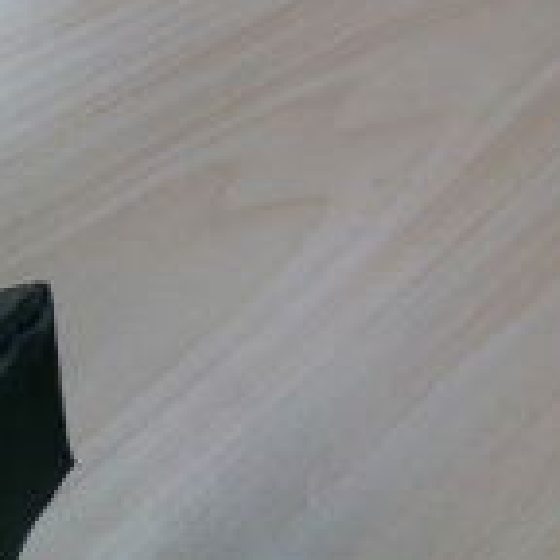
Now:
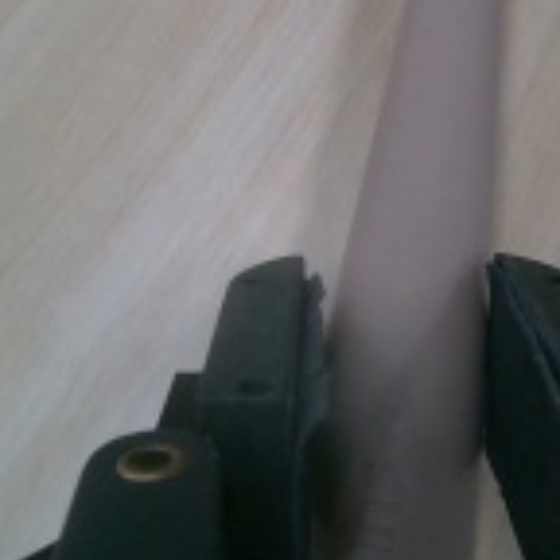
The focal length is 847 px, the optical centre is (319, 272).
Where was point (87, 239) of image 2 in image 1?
out of view
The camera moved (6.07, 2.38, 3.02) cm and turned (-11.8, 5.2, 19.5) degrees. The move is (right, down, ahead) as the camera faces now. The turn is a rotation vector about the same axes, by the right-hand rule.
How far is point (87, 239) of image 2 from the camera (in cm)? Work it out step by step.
Same point in image 1: out of view, so can't triangulate
Estimated depth ≈ 12.7 cm
